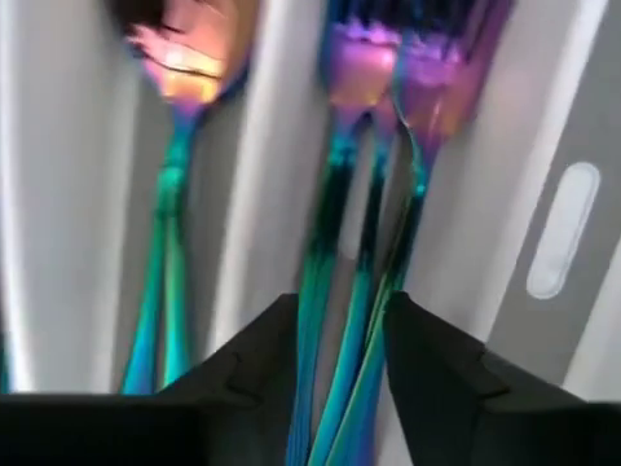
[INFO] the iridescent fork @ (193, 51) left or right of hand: Left.
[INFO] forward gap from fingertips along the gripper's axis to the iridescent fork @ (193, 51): 24 millimetres.
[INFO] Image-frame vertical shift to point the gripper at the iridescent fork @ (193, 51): Up.
